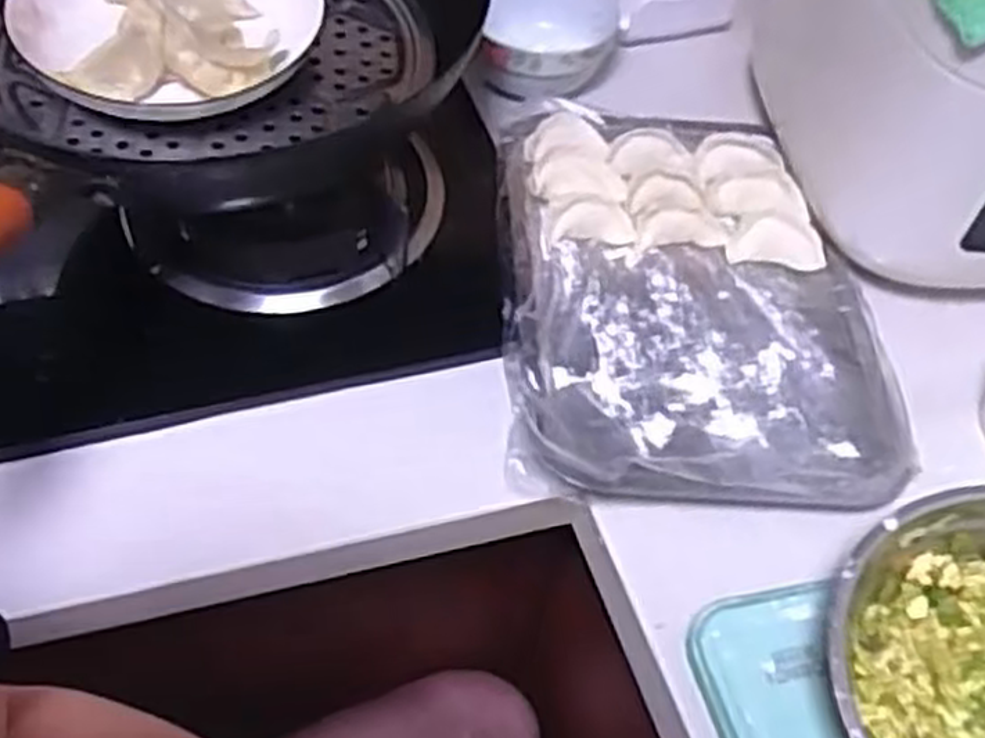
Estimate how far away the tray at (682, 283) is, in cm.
59.2
